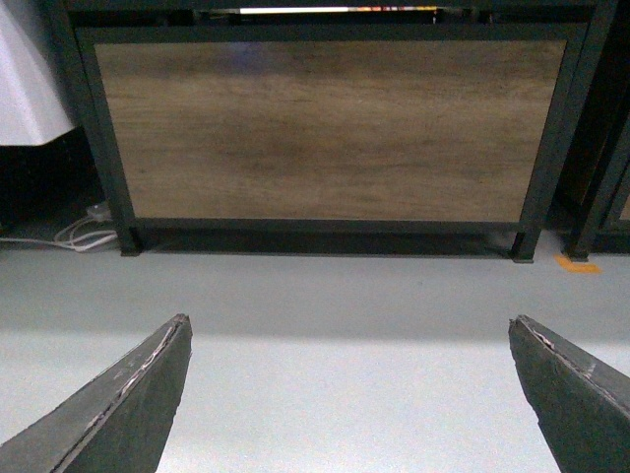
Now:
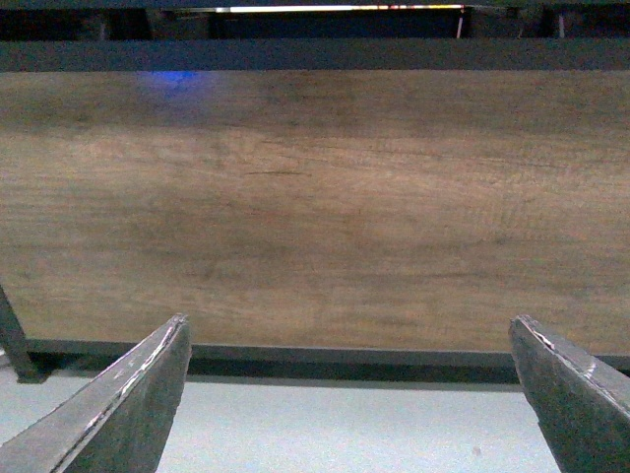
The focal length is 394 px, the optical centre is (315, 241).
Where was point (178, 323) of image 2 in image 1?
on the gripper
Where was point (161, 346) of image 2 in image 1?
on the gripper
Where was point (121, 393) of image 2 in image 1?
on the gripper
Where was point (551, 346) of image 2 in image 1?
on the gripper
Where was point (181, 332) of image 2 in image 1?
on the gripper
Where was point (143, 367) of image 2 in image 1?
on the gripper
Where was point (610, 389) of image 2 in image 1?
on the gripper
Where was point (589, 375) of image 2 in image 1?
on the gripper
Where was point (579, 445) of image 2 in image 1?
on the gripper
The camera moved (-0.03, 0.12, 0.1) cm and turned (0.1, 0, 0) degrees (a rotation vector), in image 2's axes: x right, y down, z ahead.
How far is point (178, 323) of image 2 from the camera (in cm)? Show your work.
Match in image 1: it moves with the camera, so can't triangulate
Depth ≈ 9.4 cm
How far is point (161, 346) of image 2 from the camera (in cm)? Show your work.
Match in image 1: it moves with the camera, so can't triangulate
Depth ≈ 8.4 cm
